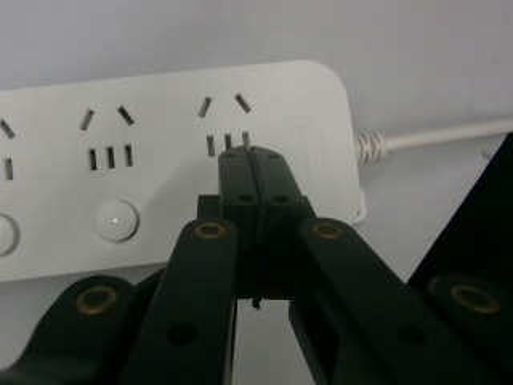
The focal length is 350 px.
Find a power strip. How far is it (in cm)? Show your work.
Position in the image: (48, 180)
Edges: (104, 80), (125, 265)
Apparent size = √((125 − 104)² + (265 − 80)²) = 186 px
True size ≈ 6.7 cm
Depth = focal length × true size ÷ apparent size = 350 × 6.7 ÷ 186 = 12.6 cm
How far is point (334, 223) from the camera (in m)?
0.079
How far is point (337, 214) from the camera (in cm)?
12.7
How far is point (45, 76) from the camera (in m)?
0.156
